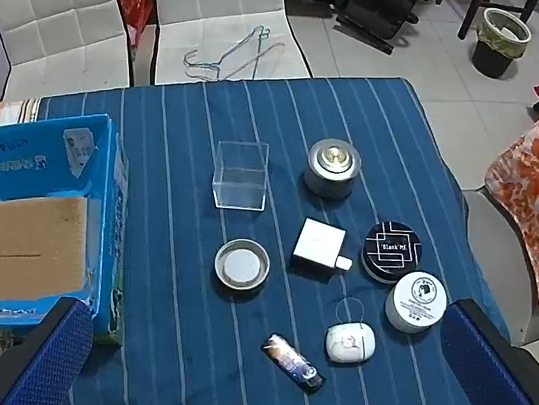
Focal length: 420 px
The white round jar is the target. Which way does the open round tin at <241, 263> have to move in the image to reach it, right or left?

right

Regarding the picture, is the small white case at <350, 343> down or up from the black round tin at <391, 252>?

down

If the black round tin at <391, 252> is your reference, is the dark lighter up or down in this image?

down

Going by the image alone, is the dark lighter on the right or the left of the empty blue cardboard box at <109, 187>?

right

Given that the black round tin at <391, 252> won't move, must the dark lighter go left or right to reach it?

right

Pretend the robot grabs the small white case at <350, 343> and brings it to the empty blue cardboard box at <109, 187>. Does the gripper carry it left or right in the frame?

left

In the picture, does the path from the empty blue cardboard box at <109, 187> to the small white case at <350, 343> go down or up?

down

I'm trying to figure out the layout here. Is the white square box at <317, 249> on the left or the right of the empty blue cardboard box at <109, 187> in the photo?

right

